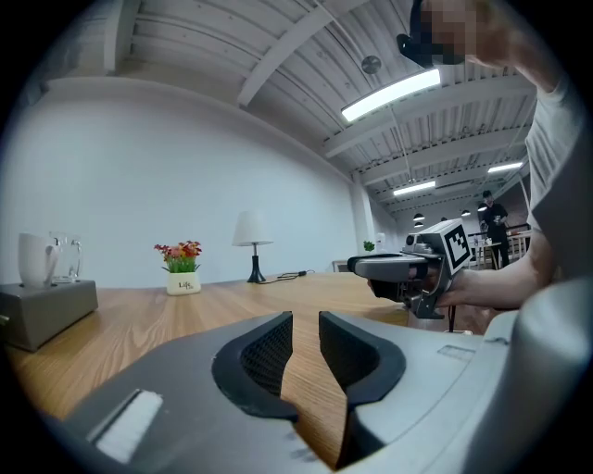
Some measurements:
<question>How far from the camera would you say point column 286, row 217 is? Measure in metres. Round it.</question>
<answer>approximately 1.71 metres</answer>
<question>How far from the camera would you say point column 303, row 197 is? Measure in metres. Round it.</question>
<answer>approximately 1.97 metres</answer>
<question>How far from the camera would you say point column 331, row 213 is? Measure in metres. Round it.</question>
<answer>approximately 2.45 metres</answer>
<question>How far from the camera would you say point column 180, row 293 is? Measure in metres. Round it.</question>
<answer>approximately 0.37 metres</answer>
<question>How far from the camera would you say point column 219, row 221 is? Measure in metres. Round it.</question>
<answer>approximately 1.15 metres</answer>
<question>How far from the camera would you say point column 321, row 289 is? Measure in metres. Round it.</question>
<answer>approximately 0.44 metres</answer>
